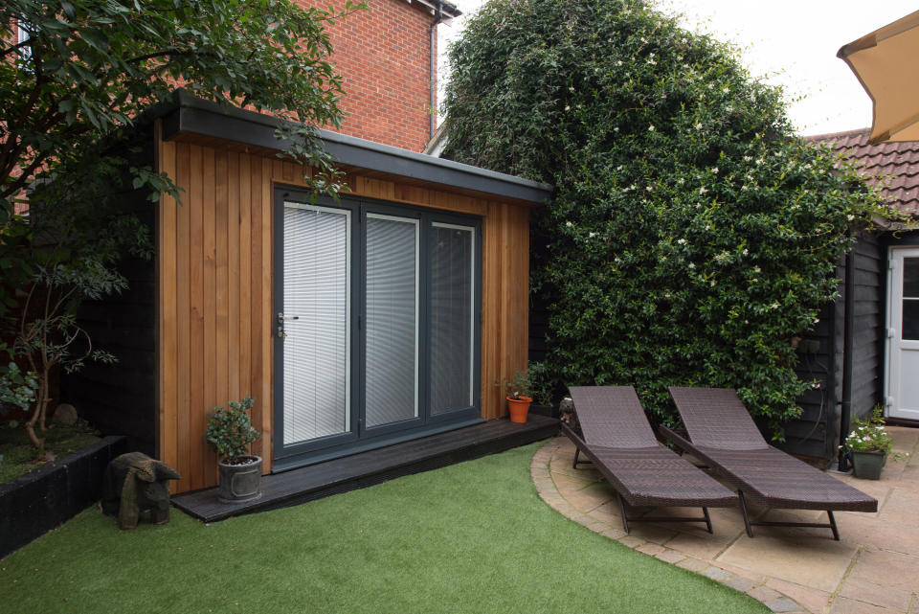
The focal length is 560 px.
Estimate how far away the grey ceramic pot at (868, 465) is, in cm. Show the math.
Edges: (850, 458), (886, 458)
Real size ≈ 31.2 cm
Apparent size = 886 − 850 = 36 px
Depth = focal length × real size / apparent size = 560 × 31.2 / 36 = 485.3 cm
